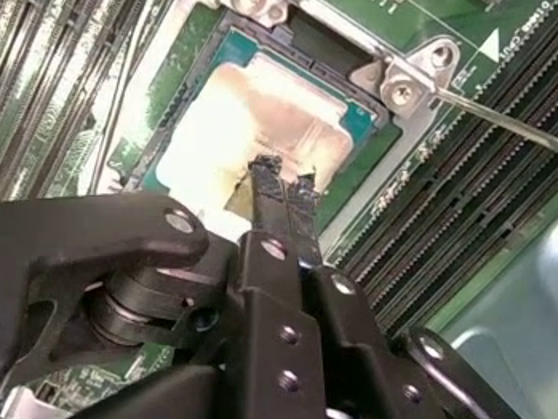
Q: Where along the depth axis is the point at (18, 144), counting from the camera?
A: approximately 0.170 m
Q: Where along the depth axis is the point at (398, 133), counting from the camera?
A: approximately 0.180 m
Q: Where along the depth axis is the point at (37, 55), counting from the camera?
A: approximately 0.159 m
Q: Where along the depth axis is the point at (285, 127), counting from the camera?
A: approximately 0.168 m
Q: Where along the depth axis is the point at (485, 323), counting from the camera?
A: approximately 0.205 m
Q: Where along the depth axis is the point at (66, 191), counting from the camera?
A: approximately 0.179 m
